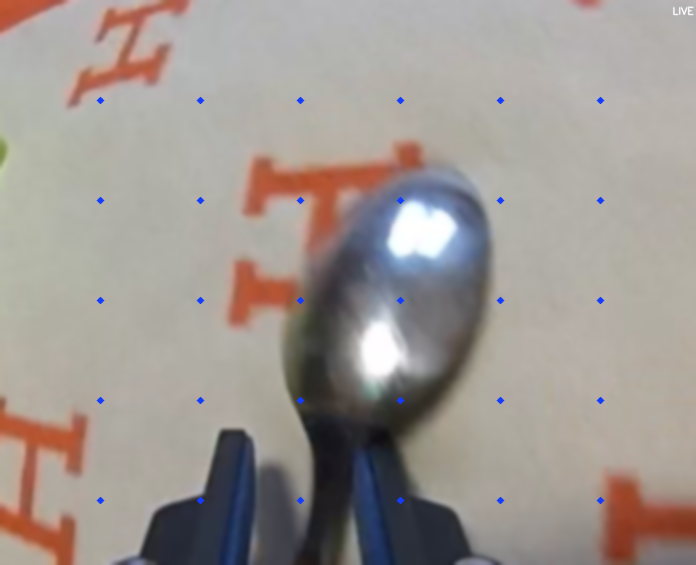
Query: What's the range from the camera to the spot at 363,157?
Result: About 6.1 in.
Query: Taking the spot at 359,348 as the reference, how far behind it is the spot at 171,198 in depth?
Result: About 2.0 in.
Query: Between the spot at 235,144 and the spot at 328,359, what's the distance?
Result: About 2.9 in.
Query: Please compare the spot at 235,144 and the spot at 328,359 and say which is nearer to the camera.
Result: The spot at 328,359.
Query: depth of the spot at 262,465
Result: About 5.5 in.
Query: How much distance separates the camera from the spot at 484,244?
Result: About 5.3 in.
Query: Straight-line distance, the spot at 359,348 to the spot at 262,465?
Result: About 1.4 in.
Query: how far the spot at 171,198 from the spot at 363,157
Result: About 2.3 in.
